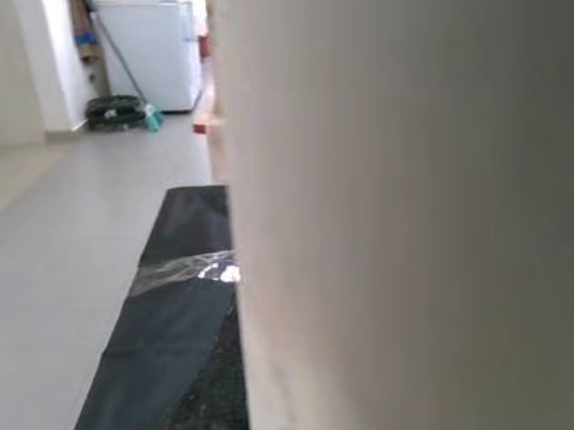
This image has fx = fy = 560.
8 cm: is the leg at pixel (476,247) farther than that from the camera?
No.
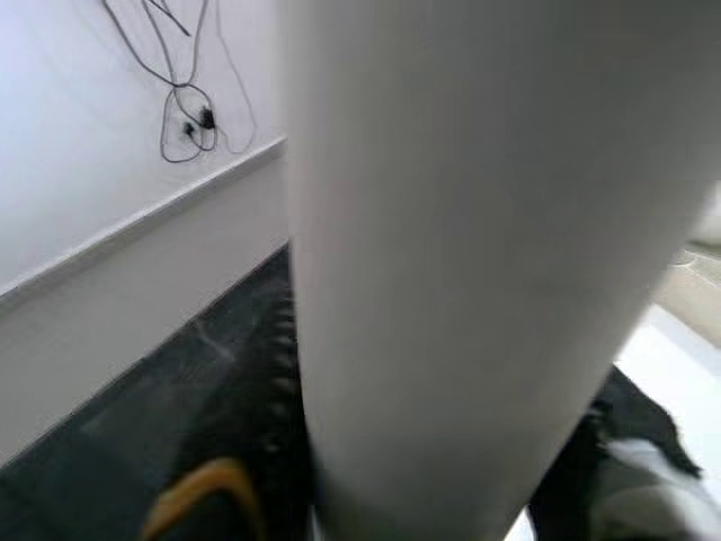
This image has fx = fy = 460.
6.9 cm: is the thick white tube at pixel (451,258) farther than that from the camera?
No.
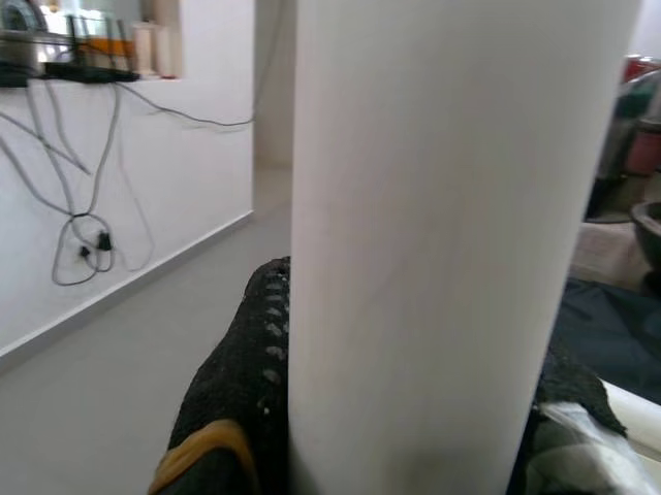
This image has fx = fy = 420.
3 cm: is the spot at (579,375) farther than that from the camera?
Yes.
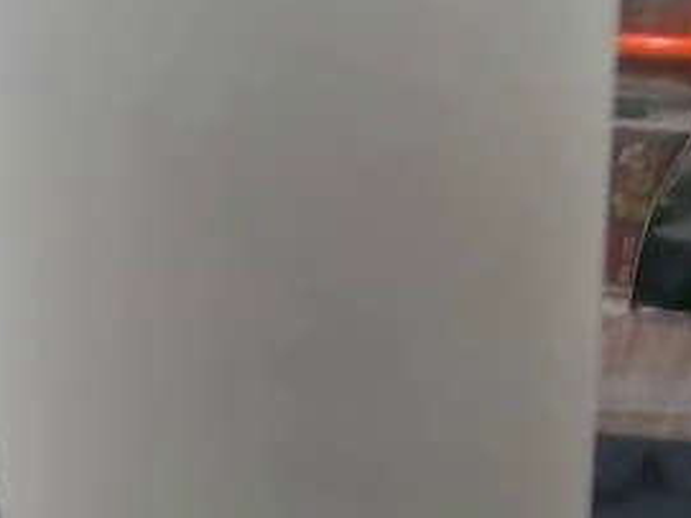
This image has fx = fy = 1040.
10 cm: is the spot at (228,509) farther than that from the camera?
No.
